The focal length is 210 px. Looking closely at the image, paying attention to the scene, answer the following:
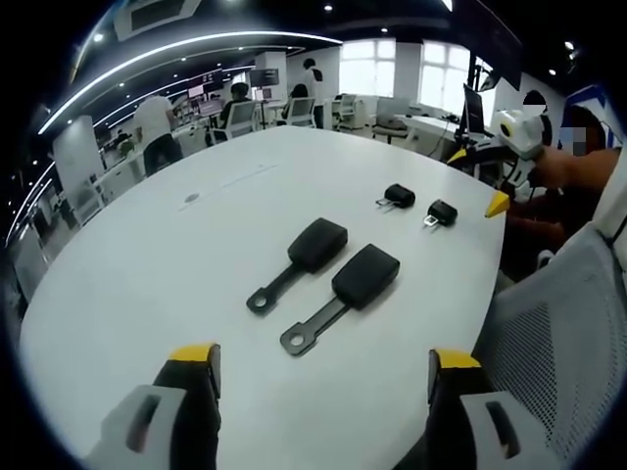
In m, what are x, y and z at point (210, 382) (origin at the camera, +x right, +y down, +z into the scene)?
(-0.051, 0.061, 0.070)

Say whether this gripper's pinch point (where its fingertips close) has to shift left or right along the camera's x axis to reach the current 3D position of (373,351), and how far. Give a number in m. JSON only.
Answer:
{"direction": "right", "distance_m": 0.047}

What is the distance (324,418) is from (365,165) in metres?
0.52

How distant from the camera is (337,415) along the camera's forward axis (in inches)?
5.22

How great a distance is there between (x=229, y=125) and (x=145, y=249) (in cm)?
187.1

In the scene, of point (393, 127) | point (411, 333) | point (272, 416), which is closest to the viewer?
point (272, 416)

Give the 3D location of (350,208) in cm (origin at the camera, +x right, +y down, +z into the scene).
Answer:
(5.1, -7.1, 35.0)

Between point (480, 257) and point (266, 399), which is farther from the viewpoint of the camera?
point (480, 257)

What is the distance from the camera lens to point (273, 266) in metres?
0.26

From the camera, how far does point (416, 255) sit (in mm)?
271

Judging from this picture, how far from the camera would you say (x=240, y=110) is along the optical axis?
1.56 m

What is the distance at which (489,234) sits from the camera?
30.8 cm

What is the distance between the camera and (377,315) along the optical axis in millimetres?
206

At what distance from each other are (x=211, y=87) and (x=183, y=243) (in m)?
4.22

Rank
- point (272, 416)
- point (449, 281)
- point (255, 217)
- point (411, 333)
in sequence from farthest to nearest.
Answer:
point (255, 217), point (449, 281), point (411, 333), point (272, 416)

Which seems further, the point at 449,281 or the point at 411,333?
the point at 449,281

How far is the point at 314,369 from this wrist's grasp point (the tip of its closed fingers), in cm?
7.1

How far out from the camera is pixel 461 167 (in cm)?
27.7

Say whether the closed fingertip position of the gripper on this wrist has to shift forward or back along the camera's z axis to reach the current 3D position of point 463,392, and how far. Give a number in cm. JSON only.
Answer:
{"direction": "back", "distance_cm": 6.1}

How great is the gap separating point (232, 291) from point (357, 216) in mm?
220

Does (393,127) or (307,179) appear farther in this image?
(393,127)

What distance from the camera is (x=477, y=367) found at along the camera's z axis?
66 mm

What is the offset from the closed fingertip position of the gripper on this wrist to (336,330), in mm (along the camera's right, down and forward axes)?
(12, 22, 79)

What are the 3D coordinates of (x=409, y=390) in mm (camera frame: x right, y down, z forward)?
(82, 129, 145)

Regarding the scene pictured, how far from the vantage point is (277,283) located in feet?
0.76

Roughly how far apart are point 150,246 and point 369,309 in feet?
1.21

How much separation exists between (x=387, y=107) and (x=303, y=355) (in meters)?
3.33
